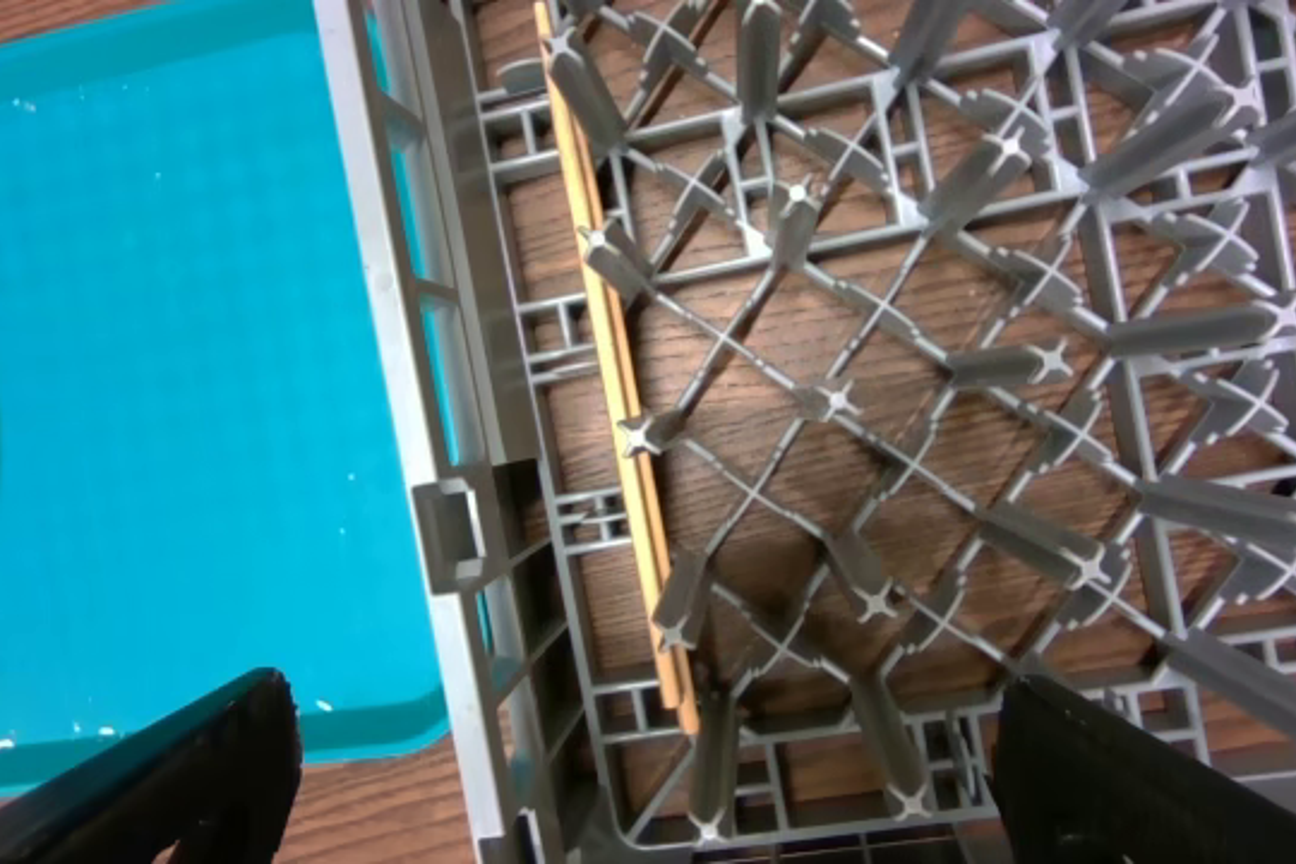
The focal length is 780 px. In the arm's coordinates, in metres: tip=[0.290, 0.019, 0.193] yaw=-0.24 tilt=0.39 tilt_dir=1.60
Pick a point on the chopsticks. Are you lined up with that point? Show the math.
Chopsticks: at (613, 433)
Where the gripper would land: (705, 494)
Offset right in the image ≈ -0.033 m
Offset up in the image ≈ 0.025 m
Image right, in the arm's axes = (cos(yaw), sin(yaw)) = (cos(-0.24), sin(-0.24)) = (0.971, -0.238)
Image up, in the arm's axes = (-sin(yaw), cos(yaw)) = (0.238, 0.971)
Move = offset right · image right + offset up · image up = -0.033 · (0.971, -0.238) + 0.025 · (0.238, 0.971) = (-0.026, 0.032) m
Target = tip + move = (0.290, 0.019) + (-0.026, 0.032) = (0.264, 0.051) m
Length of the move = √((-0.026)² + 0.032²) = 0.041 m
Lined up (within 0.02 m)? 0.041 ≥ 0.02, so no
